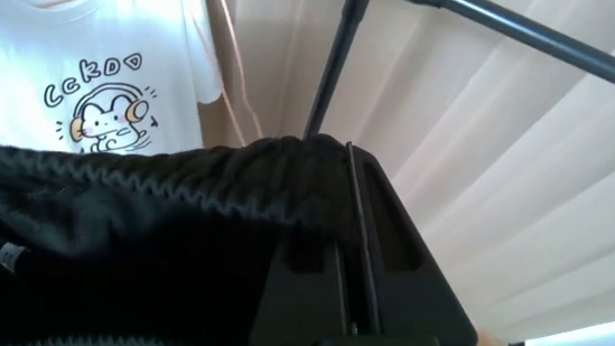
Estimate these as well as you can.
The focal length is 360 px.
1. Tell me if the spot at 449,214 is farther away than the spot at 82,111. Reply YES or NO.
YES
2. Tell me if the spot at 416,209 is farther away than the spot at 21,87. Reply YES or NO.
YES
3. How far does the spot at 579,281 lie from the point of view of this shot in inches? Roughly is fine.
40in
4. Depth reading at the spot at 290,101 in inches? Roughly is fine.
35in
